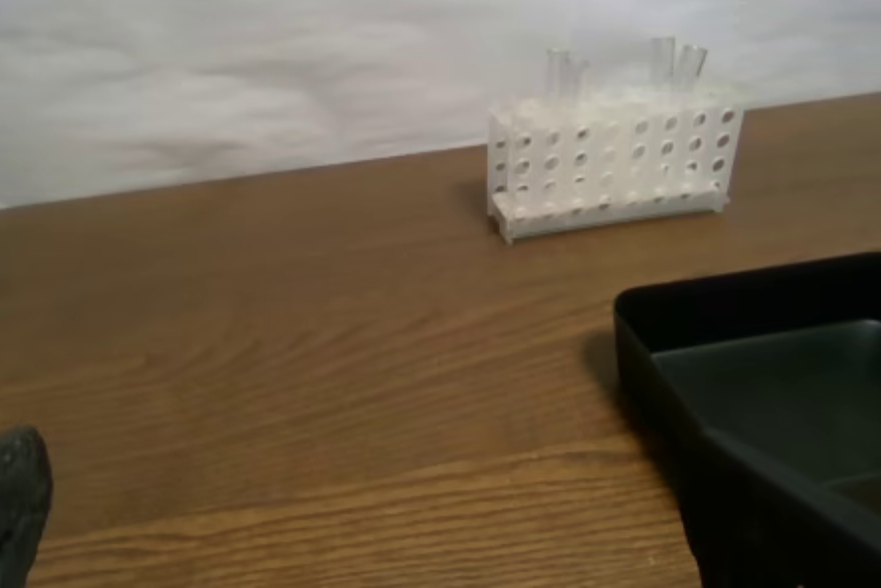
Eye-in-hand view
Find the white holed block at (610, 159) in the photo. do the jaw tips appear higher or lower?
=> Lower.
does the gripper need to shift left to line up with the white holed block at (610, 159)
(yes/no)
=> No.
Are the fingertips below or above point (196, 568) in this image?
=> Above.
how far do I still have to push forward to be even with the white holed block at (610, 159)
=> Approx. 39.6 cm.
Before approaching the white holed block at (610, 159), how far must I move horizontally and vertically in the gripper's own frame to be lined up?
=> Right 16.2 cm, down 9.5 cm.
